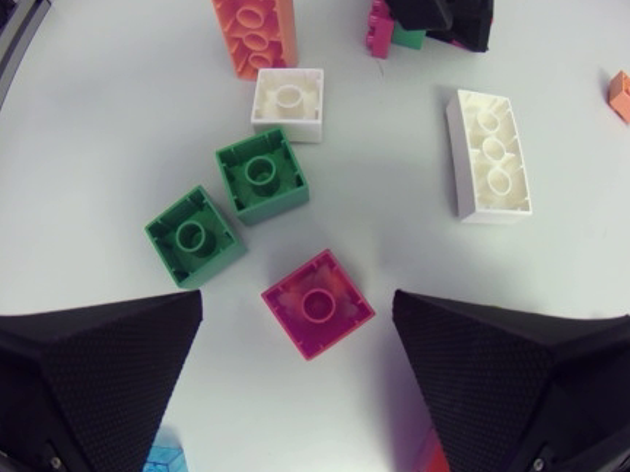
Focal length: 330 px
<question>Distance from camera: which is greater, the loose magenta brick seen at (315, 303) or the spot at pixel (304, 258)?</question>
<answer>the spot at pixel (304, 258)</answer>
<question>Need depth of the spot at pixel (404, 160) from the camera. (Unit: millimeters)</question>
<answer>about 158 mm</answer>
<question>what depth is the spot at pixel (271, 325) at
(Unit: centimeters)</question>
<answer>about 14.3 cm</answer>
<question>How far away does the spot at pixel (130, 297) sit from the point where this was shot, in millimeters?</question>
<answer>about 145 mm</answer>
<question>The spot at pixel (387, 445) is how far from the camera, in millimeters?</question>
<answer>about 130 mm</answer>
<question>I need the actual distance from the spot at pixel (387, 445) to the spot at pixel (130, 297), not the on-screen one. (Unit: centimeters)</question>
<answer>about 14.2 cm</answer>
